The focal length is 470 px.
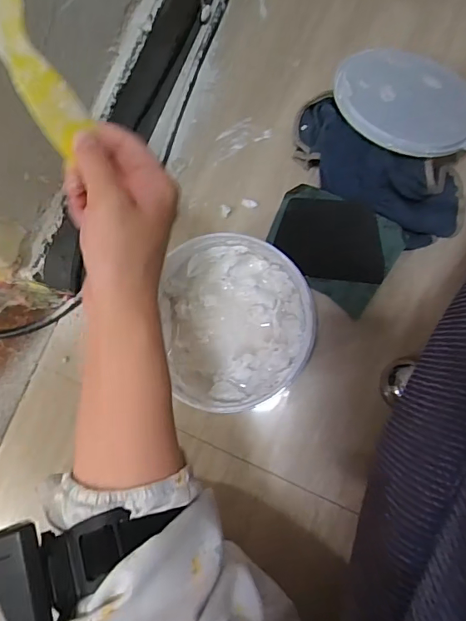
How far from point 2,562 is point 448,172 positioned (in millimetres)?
531

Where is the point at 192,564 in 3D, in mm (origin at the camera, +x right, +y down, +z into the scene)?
(-22, 140, 259)

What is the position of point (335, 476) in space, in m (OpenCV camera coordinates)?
(0.109, 0.176, 0.496)

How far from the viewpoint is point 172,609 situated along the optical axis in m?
0.240

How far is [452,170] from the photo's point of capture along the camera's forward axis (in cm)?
52.0

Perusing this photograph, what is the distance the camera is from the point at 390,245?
46.9cm

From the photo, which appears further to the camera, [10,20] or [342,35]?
[342,35]

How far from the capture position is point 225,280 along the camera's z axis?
465 mm

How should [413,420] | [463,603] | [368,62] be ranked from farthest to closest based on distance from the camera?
[368,62] > [413,420] > [463,603]

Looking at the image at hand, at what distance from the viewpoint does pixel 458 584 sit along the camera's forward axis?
0.206m

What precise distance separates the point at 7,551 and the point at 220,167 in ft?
1.405

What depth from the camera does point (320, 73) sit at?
0.543m

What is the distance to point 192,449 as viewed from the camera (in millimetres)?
503

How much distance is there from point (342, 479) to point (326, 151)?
344 millimetres

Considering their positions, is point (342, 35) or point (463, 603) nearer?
point (463, 603)

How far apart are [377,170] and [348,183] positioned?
0.099ft

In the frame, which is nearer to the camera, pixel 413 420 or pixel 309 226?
pixel 413 420

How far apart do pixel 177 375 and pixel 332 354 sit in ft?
0.557

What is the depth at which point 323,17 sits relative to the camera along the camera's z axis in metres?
0.546

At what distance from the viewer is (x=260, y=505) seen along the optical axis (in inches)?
19.32

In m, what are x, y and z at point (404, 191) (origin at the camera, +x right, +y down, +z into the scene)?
(0.172, -0.119, 0.472)

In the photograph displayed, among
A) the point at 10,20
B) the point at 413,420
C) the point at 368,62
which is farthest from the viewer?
the point at 368,62

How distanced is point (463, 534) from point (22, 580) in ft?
0.733
